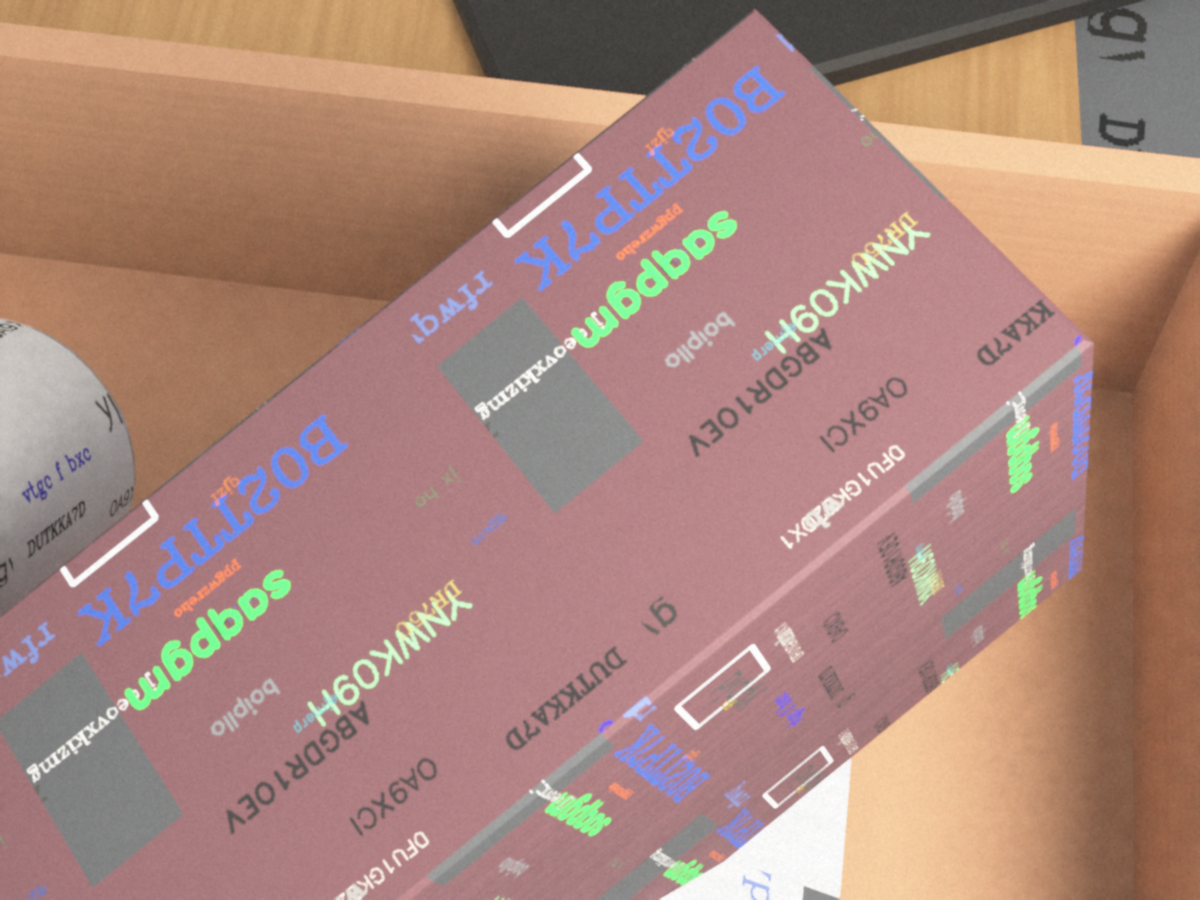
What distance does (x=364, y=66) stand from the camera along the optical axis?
1.231 ft

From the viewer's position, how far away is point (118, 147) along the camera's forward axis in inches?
15.64

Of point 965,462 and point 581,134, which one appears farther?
point 581,134

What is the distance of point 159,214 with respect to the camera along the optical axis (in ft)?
1.366

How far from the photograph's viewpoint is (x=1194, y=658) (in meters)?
0.336

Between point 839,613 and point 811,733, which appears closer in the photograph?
point 839,613

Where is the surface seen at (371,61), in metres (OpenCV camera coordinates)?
(-0.060, -0.102, 0.475)

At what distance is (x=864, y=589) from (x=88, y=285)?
27.2cm

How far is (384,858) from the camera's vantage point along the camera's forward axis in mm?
201

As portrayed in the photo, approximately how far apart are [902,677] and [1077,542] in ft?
0.112

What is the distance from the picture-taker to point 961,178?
36.5 cm

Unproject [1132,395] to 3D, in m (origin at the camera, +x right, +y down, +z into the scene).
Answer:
(0.123, -0.013, 0.419)

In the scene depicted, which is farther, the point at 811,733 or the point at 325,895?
the point at 811,733

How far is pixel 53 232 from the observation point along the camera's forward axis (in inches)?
16.89

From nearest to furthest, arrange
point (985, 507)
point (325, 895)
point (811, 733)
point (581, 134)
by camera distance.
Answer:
point (325, 895) < point (985, 507) < point (811, 733) < point (581, 134)

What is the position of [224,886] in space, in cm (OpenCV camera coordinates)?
(-4.2, 4.9, 20.4)

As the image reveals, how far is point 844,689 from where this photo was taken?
0.825ft

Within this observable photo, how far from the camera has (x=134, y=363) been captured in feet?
1.390

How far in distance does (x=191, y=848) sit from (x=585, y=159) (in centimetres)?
9.4

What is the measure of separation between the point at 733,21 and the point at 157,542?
0.956 ft

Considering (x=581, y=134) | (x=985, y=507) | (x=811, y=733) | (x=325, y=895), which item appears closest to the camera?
(x=325, y=895)

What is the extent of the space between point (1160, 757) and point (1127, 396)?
0.100 m

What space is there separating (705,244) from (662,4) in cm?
27.2
